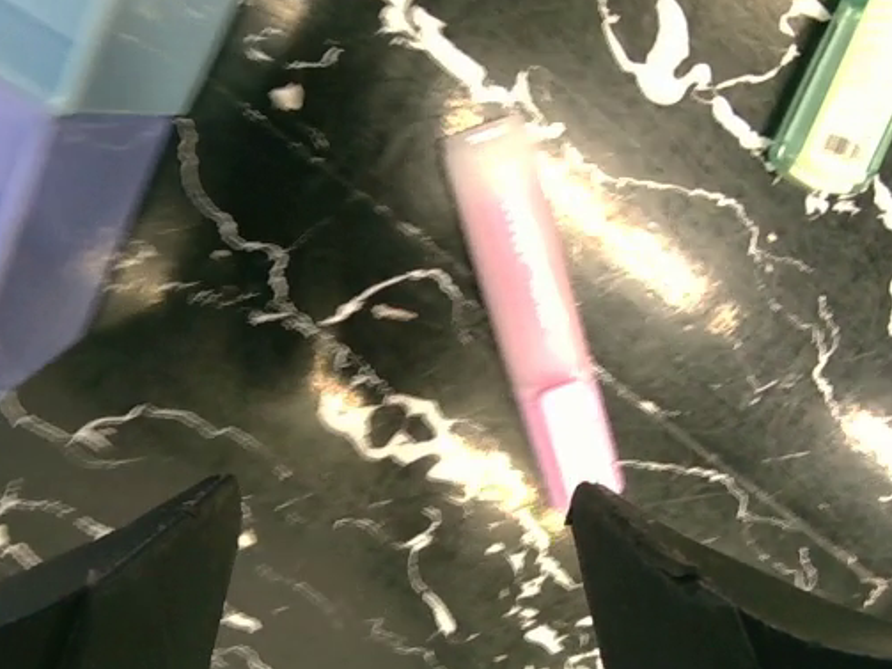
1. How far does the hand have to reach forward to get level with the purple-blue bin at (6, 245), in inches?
1.0in
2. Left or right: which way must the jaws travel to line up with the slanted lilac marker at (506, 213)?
right
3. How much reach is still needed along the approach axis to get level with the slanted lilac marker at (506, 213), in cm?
7.3cm
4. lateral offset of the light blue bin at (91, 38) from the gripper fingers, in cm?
5.5cm to the left
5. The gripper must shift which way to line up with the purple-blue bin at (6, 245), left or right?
left
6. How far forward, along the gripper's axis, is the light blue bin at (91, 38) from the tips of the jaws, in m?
0.044m
